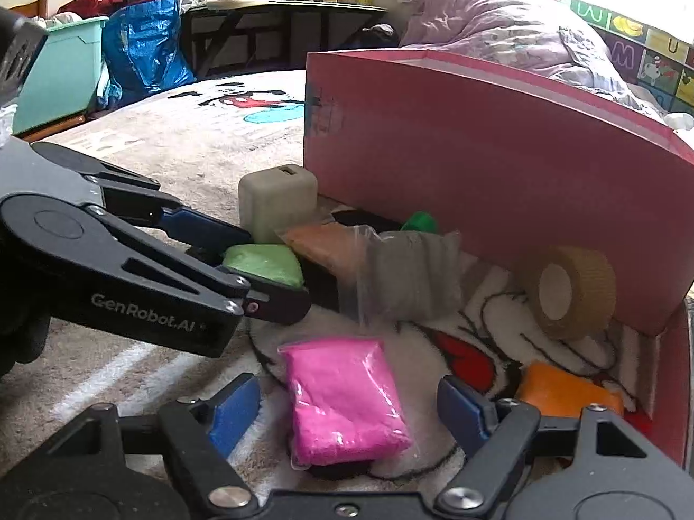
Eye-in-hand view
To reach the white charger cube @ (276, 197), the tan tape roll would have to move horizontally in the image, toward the left.
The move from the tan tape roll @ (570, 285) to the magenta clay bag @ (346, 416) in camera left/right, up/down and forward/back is 4 in left, 2 in down and 1 in back.
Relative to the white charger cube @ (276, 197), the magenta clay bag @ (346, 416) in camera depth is closer.
